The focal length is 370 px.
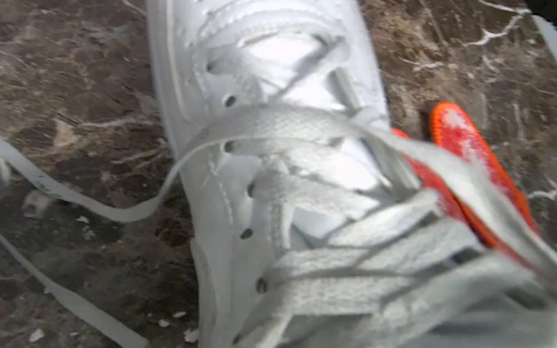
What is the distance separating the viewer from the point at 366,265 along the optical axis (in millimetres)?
88

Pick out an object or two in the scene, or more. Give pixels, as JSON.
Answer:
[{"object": "laces", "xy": [339, 269]}]

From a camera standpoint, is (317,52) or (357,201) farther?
(317,52)

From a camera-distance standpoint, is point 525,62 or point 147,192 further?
point 525,62

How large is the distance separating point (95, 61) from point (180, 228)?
0.105 m

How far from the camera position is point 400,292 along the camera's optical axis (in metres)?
0.086

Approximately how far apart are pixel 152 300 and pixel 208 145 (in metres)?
0.109

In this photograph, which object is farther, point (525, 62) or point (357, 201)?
point (525, 62)

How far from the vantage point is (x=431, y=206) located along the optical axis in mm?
103

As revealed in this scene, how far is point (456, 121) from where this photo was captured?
0.368m

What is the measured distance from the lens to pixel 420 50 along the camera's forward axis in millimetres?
395

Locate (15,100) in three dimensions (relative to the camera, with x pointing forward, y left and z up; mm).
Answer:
(173, 137, 37)

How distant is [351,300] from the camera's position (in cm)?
8.1

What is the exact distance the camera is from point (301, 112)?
107mm

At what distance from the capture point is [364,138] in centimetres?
10.8

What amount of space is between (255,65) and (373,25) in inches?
10.76

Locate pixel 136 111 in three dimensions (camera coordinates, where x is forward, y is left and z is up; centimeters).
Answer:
(21.0, 8.4, 3.5)

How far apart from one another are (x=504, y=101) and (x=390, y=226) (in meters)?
0.410
